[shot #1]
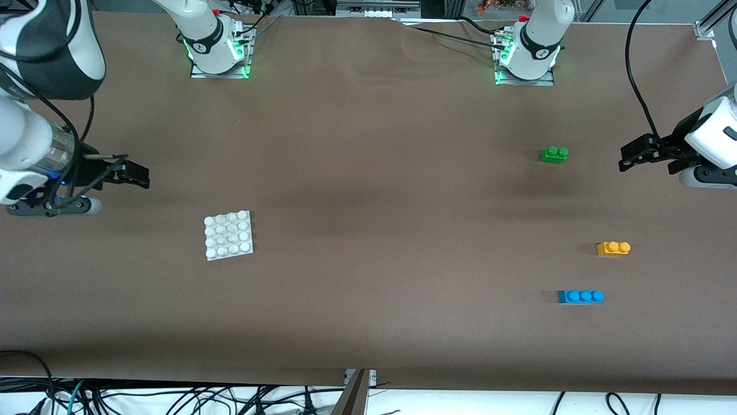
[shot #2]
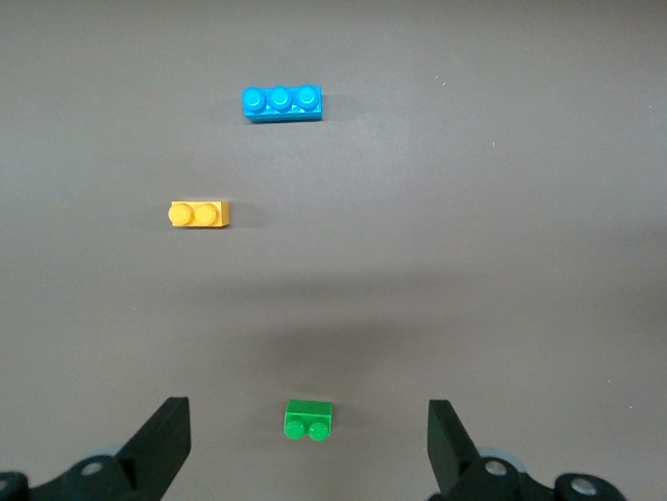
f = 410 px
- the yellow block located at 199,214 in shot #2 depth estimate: 49 cm.
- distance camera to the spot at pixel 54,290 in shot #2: 55 cm.
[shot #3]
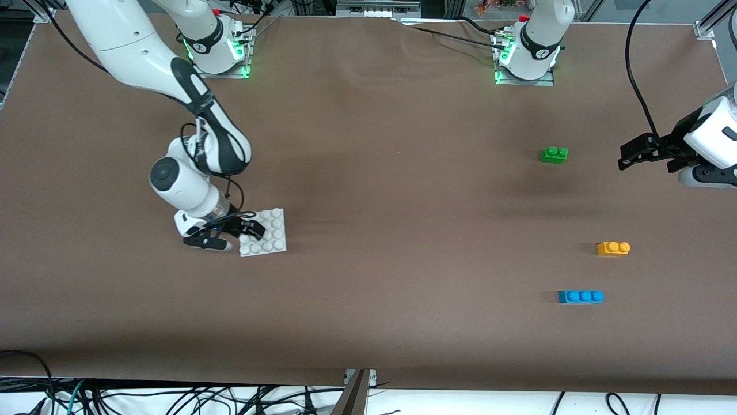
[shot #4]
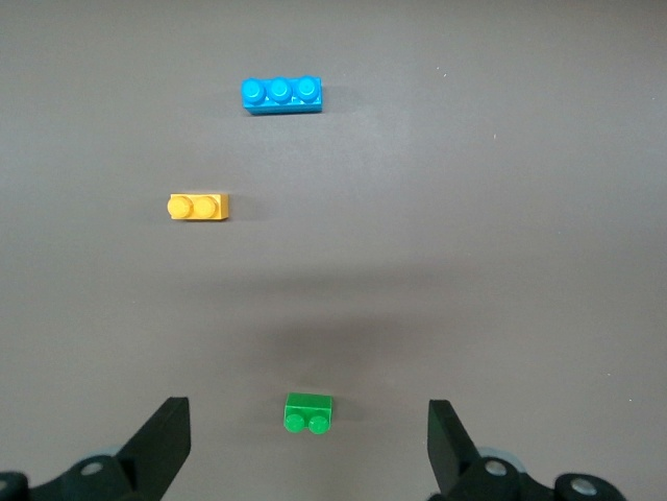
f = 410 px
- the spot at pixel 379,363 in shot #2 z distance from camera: 58 cm.
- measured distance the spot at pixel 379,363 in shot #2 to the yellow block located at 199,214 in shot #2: 32 cm.
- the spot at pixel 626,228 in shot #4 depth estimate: 55 cm.
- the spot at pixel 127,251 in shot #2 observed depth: 55 cm.
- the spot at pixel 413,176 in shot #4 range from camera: 54 cm.
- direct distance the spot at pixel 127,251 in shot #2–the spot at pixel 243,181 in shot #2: 19 cm.
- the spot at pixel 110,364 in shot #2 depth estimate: 57 cm.
